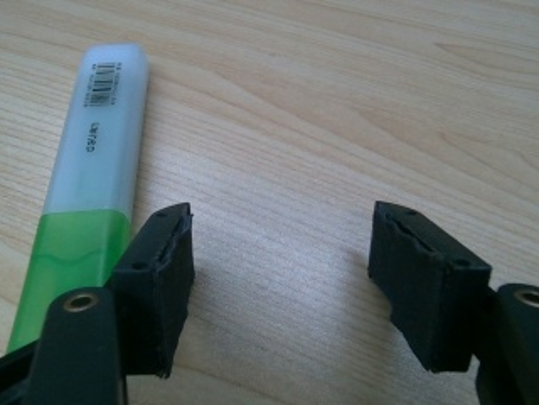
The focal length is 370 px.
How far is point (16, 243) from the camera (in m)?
0.115
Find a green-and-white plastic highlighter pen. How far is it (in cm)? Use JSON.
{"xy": [86, 220], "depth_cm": 10.3}
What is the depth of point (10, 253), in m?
0.113
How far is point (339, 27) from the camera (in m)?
0.174
